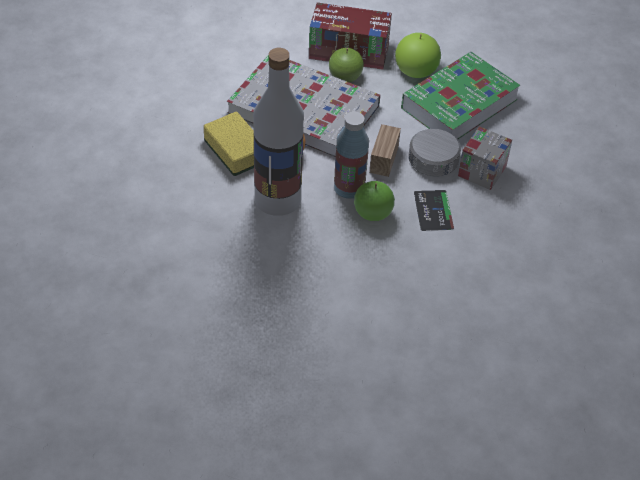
the box @ (349, 33) camera distance: 6.7 ft.
the bottle @ (278, 141) camera distance: 5.6 ft.
the card @ (433, 210) camera distance: 6.1 ft.
point (414, 115) camera distance: 6.6 ft.
point (491, 95) camera distance: 6.5 ft.
point (25, 213) camera distance: 6.0 ft.
point (333, 118) distance to camera: 6.4 ft.
more distant of point (627, 380) / point (385, 58): Point (385, 58).
